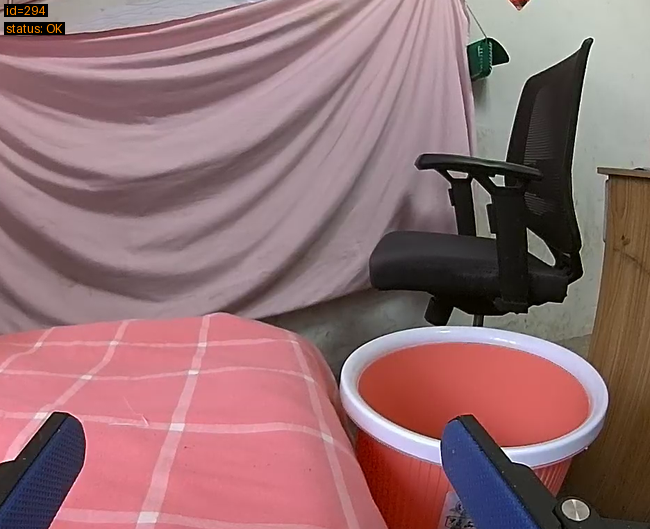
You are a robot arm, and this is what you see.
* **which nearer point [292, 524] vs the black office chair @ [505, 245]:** point [292, 524]
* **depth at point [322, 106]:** 1.22 m
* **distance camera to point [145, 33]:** 1.05 m
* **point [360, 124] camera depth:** 1.25 m
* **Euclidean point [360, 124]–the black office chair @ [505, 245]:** 0.70 m
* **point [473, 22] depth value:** 1.27 m
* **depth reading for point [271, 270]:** 1.24 m
